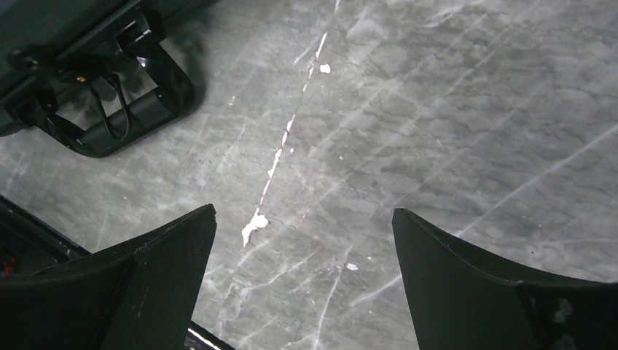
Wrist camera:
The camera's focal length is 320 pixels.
Operator: Depth reading at the surface at (192, 277)?
Robot: 12.1 cm
Operator: Give me the depth of the surface at (590, 265).
Robot: 18.8 cm
Operator: Where along the depth axis is the surface at (488, 82), counting from the camera?
Robot: 18.5 cm
Operator: What is the distance between the camera and the surface at (151, 50)?
Robot: 20.7 cm
Operator: How far from the camera would you say the surface at (273, 311) is?
Robot: 26.6 cm
Operator: Depth estimate for the surface at (490, 49), please.
Robot: 18.1 cm
Operator: Estimate the camera's range to the surface at (111, 54).
Robot: 22.9 cm
